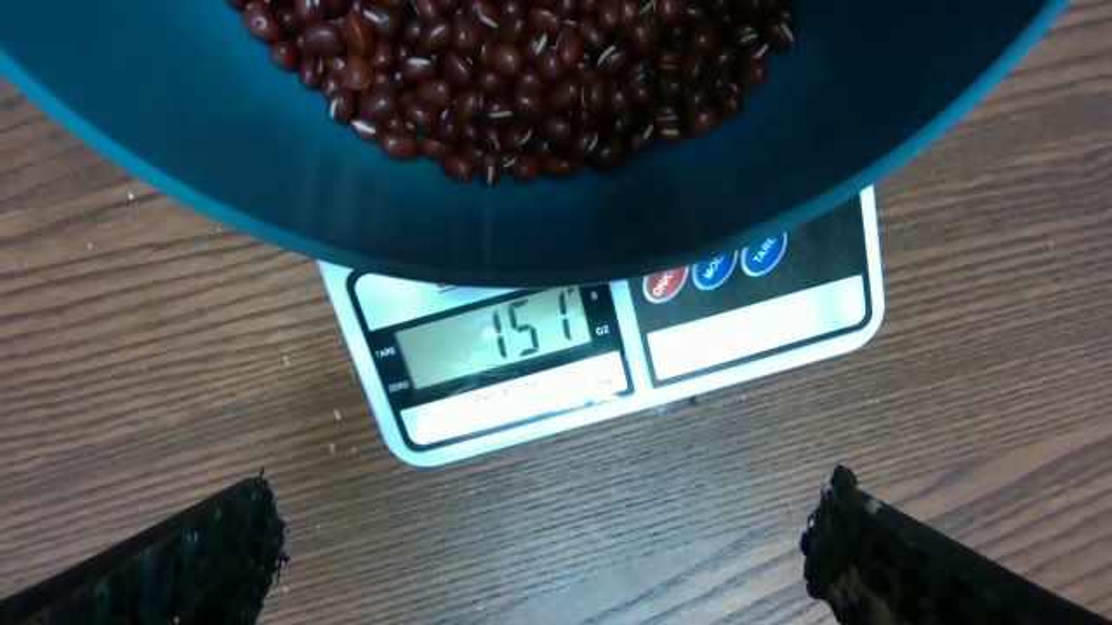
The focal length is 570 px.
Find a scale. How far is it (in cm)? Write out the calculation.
Position in the image: (496, 367)
Endpoints: (357, 367), (882, 295)
Size in pixels = sqrt((882 - 357)^2 + (367 - 295)^2) = 530 px
Actual size ≈ 15.3 cm
Distance from the camera = focal length * actual size / size in pixels = 570 * 15.3 / 530 = 16.5 cm
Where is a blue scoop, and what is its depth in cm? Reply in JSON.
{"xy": [148, 72], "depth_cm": 8.6}
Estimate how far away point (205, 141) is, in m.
0.084
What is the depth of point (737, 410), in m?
0.184
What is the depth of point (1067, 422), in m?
0.191
